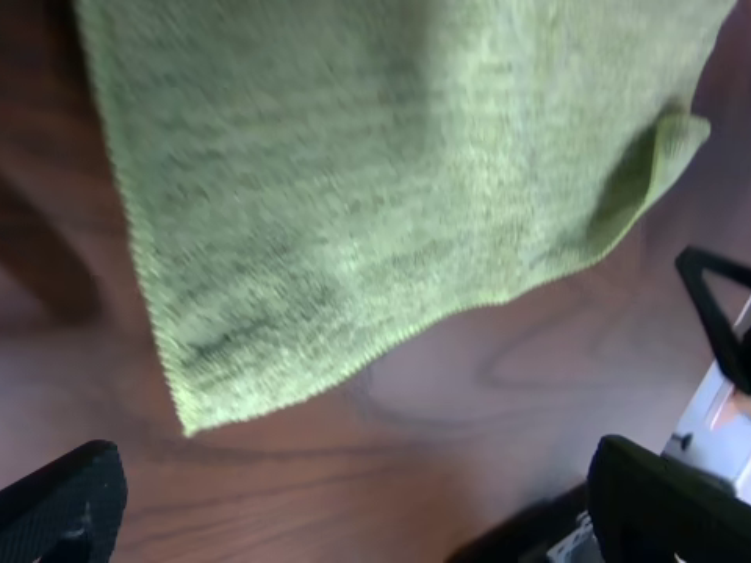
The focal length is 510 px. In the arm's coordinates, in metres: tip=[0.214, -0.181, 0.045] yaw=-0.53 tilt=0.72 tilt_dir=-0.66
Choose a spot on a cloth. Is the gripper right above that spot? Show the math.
Cloth: pixel (390, 157)
Where the gripper would land: (208, 333)
Error right in the image ~ 0.062 m
Error up in the image ~ 0.034 m
Image right, in the arm's axes = (cos(yaw), sin(yaw)) = (cos(-0.53), sin(-0.53)) = (0.863, -0.506)
Image up, in the arm's axes = (-sin(yaw), cos(yaw)) = (0.506, 0.863)
Move = error right * image right + error up * image up = 0.062 * (0.863, -0.506) + 0.034 * (0.506, 0.863) = (0.071, -0.002) m
New position = tip + move = (0.214, -0.181) + (0.071, -0.002) = (0.285, -0.183) m
Distance to move = sqrt(0.071**2 + (-0.002)**2) = 0.071 m
Lined up (within 0.02 m)? 0.071 >= 0.02, so no
